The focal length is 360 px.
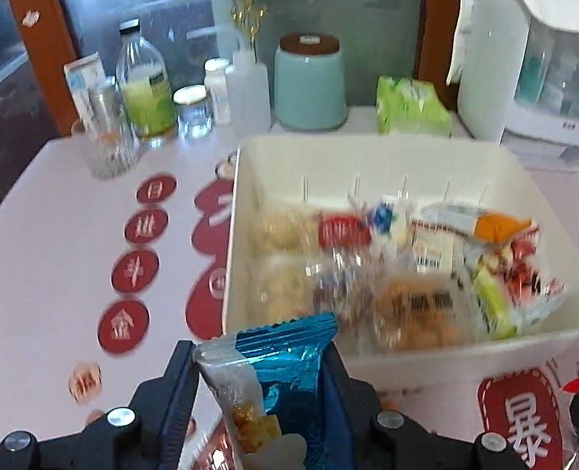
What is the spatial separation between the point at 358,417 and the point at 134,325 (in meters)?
0.284

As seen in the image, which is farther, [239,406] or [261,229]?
[261,229]

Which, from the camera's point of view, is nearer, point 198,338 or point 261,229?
point 198,338

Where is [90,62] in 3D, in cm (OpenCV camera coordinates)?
(-31.9, -29.7, 47.4)

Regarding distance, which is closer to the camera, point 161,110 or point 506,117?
point 506,117

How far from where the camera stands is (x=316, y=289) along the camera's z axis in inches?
10.96

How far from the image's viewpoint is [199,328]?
0.306 meters

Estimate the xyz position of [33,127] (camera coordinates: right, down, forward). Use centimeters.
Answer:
(-128.7, -59.2, 141.9)

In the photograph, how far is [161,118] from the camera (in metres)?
0.486

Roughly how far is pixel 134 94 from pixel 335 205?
0.319 metres

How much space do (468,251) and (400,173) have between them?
0.116 m

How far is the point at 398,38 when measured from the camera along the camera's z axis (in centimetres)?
53.6

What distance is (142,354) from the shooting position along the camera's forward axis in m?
0.286

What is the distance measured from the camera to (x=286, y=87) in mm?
479

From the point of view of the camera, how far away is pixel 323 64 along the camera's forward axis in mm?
445

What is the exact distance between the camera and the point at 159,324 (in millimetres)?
307

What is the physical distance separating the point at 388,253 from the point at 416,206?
0.383 ft
